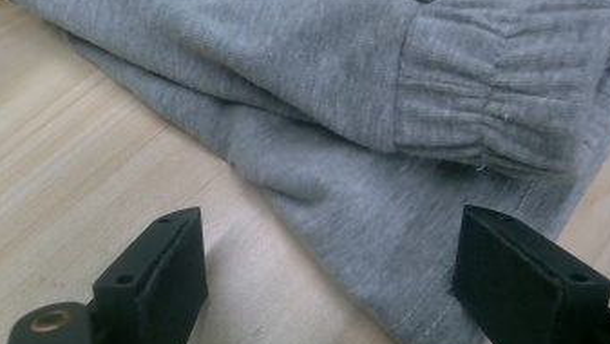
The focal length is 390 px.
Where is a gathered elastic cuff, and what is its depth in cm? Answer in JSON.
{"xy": [502, 58], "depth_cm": 9.5}
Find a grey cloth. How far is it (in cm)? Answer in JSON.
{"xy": [399, 104], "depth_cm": 10.1}
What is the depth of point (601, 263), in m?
0.12
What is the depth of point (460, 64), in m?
0.10
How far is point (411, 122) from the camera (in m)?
0.10
